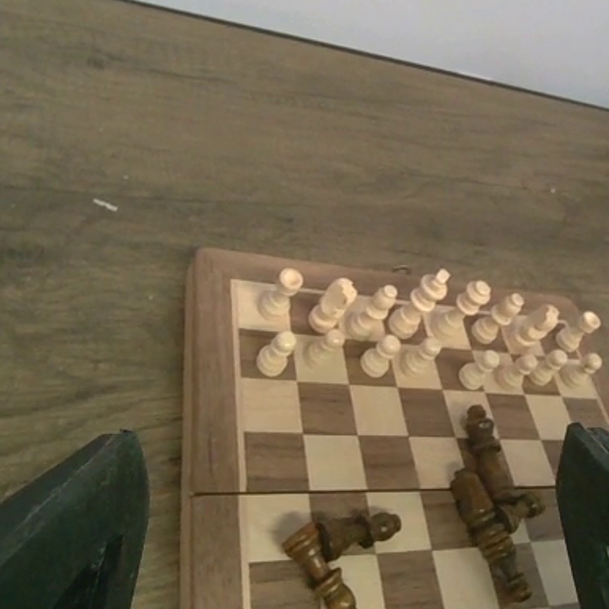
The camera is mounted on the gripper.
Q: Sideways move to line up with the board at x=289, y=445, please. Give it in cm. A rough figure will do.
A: left 3
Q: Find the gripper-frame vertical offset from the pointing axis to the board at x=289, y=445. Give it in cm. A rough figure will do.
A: down 15
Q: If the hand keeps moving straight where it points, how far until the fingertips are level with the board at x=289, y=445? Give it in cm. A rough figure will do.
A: 16
